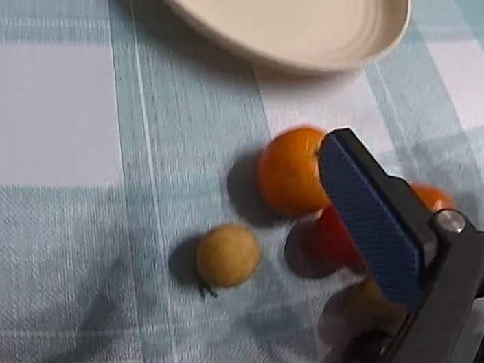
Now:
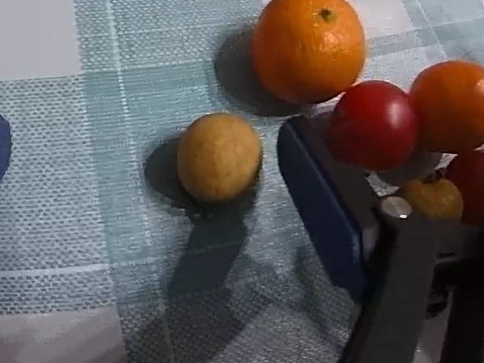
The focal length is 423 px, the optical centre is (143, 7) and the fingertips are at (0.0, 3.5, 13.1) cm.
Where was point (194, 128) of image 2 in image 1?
[210, 236]
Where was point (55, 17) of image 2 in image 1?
[103, 135]
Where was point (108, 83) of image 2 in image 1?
[144, 192]
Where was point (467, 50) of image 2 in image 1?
[438, 163]
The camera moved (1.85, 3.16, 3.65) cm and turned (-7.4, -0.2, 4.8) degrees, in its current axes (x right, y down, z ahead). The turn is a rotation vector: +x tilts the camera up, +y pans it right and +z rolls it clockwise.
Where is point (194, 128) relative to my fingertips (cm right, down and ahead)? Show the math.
In image 1: (210, 236)
Lens distortion: too large to triangulate
Depth ≈ 11.7 cm
Right of the camera ≈ 1.5 cm
Down from the camera ≈ 3.5 cm
From the fingertips = (right, down, depth) − fingertips = (1.5, 3.5, 11.7) − (0.0, 3.5, 13.1) = (1.5, 0.0, -1.4) cm
Would the fingertips close on that exact spot? yes
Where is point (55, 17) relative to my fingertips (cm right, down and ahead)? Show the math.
In image 1: (103, 135)
Lens distortion: too large to triangulate
Depth ≈ 15.4 cm
Right of the camera = (x − centre x) × depth / focal length = (55 − 143) × 15.4 / 423 = -3.2 cm
Down from the camera = (y − centre y) × depth / focal length = (17 − 7) × 15.4 / 423 = 0.4 cm
From the fingertips = (right, down, depth) − fingertips = (-3.2, 0.4, 15.4) − (0.0, 3.5, 13.1) = (-3.2, -3.1, 2.3) cm
Would the fingertips close on that exact spot? no
